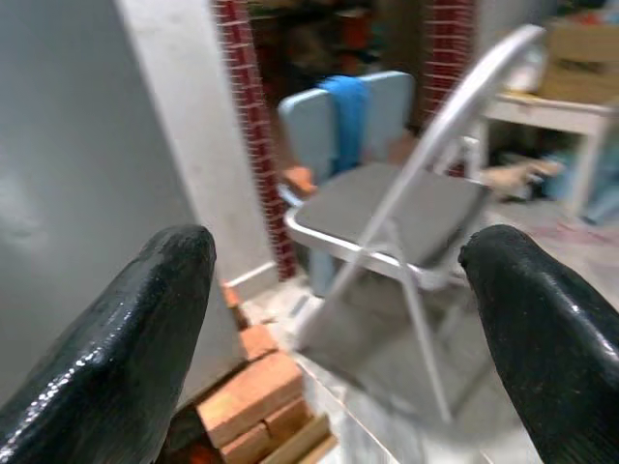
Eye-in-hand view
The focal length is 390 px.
Question: Which is closer to the camera if you compare the surface at 554,342 and the blue cloth at pixel 347,110?
Answer: Between the surface at 554,342 and the blue cloth at pixel 347,110, the one that comes first in depth is the surface at 554,342.

Question: Distance of the blue cloth at pixel 347,110 relative to the surface at 312,217? (in cm)
Answer: In the real scene, the surface at 312,217 and the blue cloth at pixel 347,110 are separated by 28.5 centimeters, point to point.

Question: What's the range from the camera to the surface at 206,92? (in cm)
Answer: The distance from the camera to the surface at 206,92 is 95.1 centimeters.

Question: Is the surface at 312,217 set back farther from the camera than the surface at 594,313? Yes or no?
Answer: Yes

Question: closest to cam between the surface at 450,433 and the surface at 531,246?
Answer: In the depth comparison of the surface at 450,433 and the surface at 531,246, the closer one is the surface at 531,246.

Question: Can you tell how far the surface at 499,62 is from the camera? (in cm)
Answer: Relative to the camera, the surface at 499,62 sits at a depth of 48.8 centimeters.

